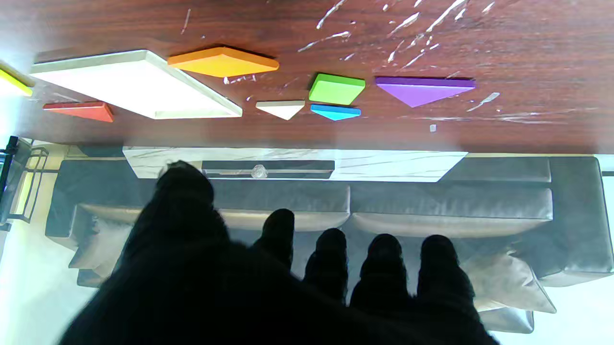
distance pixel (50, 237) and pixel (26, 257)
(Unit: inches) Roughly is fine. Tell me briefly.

A string stretched from pixel (50, 237) to pixel (26, 257) would measure 5 inches.

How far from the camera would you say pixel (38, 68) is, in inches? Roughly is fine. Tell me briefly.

Looking through the camera, pixel (38, 68) is about 10 inches away.

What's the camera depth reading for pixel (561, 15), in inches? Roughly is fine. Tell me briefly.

Relative to the camera, pixel (561, 15) sits at a depth of 6 inches.

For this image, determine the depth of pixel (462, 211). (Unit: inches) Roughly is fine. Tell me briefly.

The camera sees pixel (462, 211) at a depth of 24 inches.

